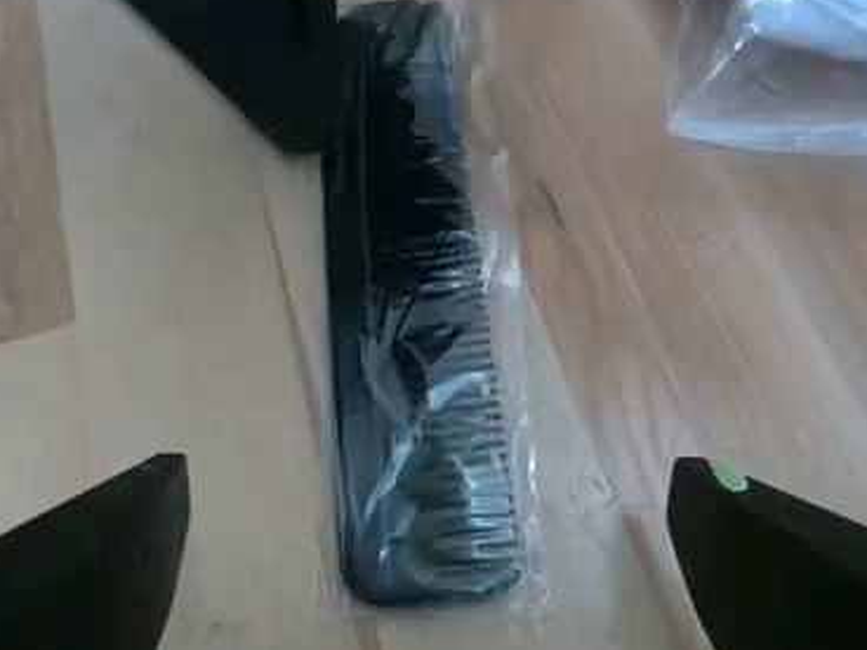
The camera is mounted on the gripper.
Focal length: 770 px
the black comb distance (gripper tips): 4 cm
